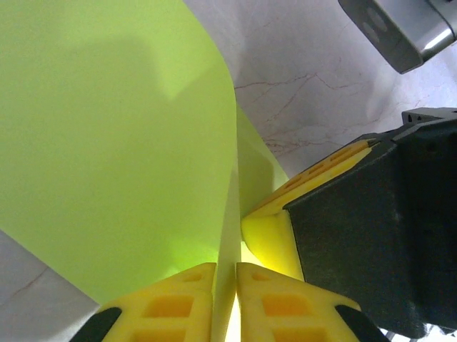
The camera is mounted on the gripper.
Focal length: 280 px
does the paper at <118, 130> fall within 4 cm of gripper tips
Yes or no?
no

